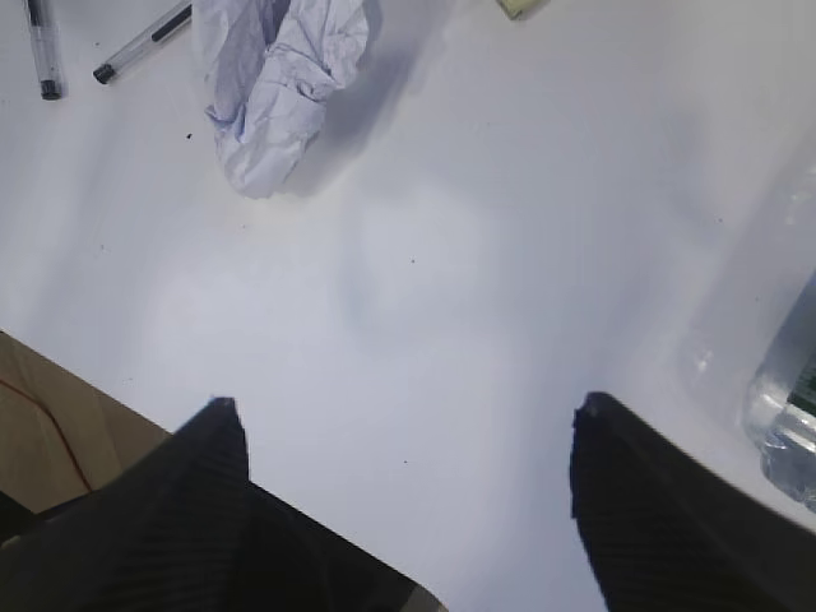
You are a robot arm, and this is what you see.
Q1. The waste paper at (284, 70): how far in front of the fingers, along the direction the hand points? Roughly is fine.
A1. The forward offset of the waste paper at (284, 70) from the gripper's fingertips along the gripper's axis is 0.18 meters.

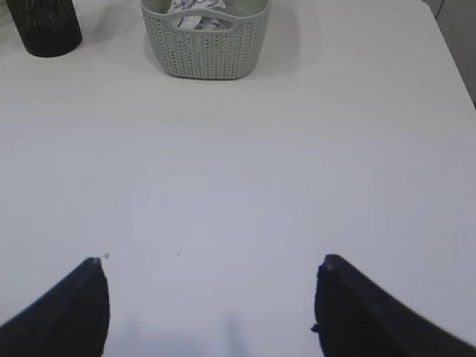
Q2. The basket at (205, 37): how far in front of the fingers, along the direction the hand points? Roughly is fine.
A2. The forward offset of the basket at (205, 37) from the gripper's fingertips along the gripper's axis is 0.39 meters.

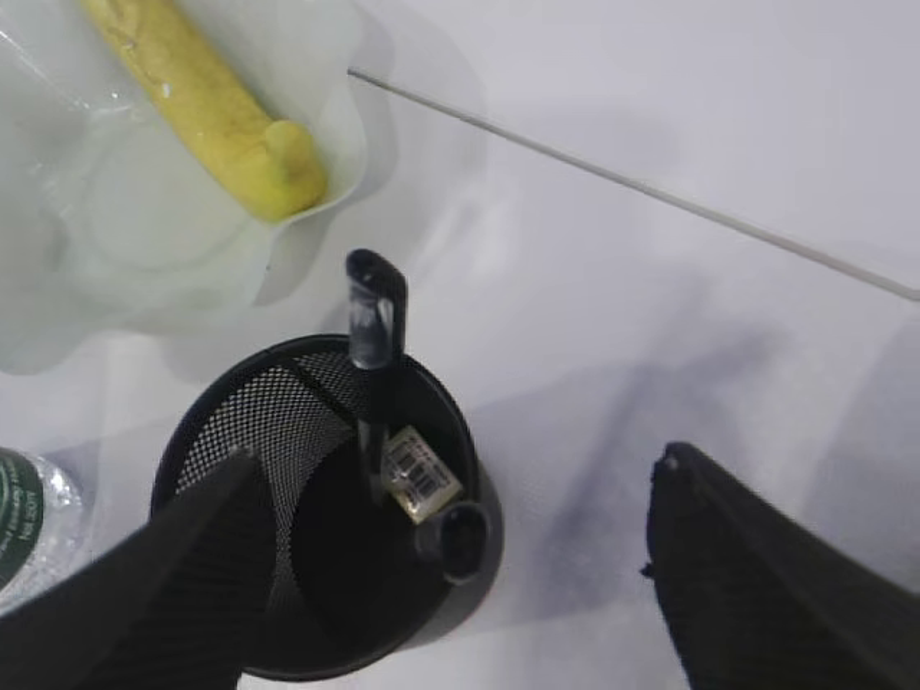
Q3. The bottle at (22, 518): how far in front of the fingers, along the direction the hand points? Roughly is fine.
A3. The forward offset of the bottle at (22, 518) from the gripper's fingertips along the gripper's axis is 0.10 meters.

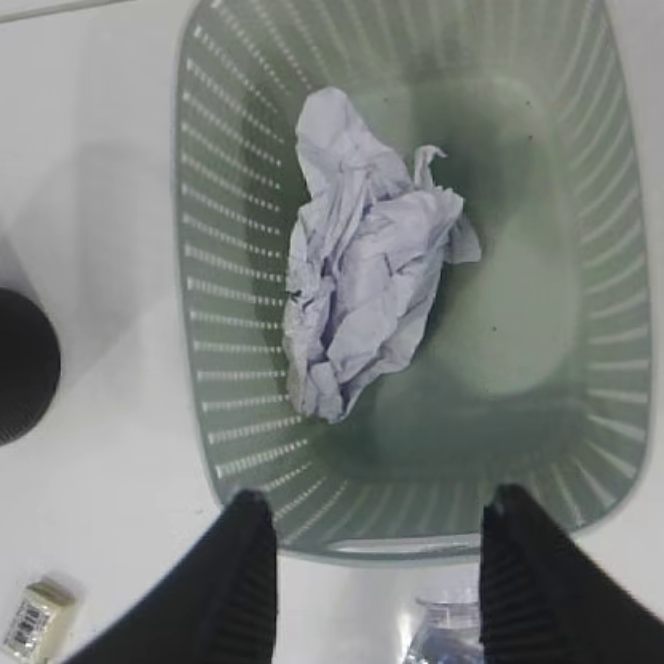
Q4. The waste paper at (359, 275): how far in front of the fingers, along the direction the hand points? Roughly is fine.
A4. The forward offset of the waste paper at (359, 275) from the gripper's fingertips along the gripper's axis is 0.20 meters.

